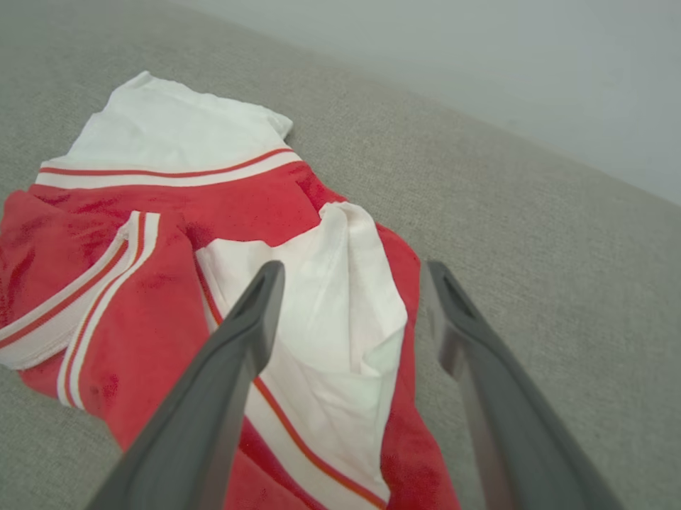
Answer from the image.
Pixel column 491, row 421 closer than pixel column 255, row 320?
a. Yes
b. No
a. Yes
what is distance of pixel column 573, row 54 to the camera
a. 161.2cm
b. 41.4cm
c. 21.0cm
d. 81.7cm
b. 41.4cm
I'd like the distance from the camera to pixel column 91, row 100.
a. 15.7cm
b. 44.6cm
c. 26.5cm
c. 26.5cm
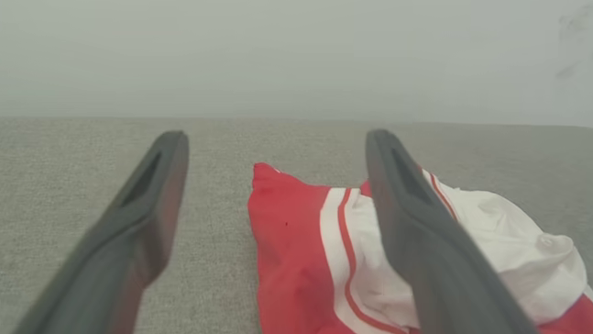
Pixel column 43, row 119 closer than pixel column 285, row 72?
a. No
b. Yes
b. Yes
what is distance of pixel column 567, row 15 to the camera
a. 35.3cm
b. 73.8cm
b. 73.8cm
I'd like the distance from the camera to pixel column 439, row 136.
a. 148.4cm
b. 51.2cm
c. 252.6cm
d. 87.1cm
b. 51.2cm
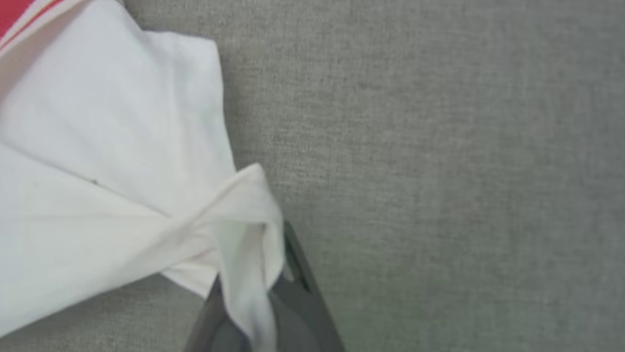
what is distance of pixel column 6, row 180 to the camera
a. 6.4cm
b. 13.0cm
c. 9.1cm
b. 13.0cm
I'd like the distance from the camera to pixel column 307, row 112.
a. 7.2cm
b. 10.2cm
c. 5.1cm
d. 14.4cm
d. 14.4cm
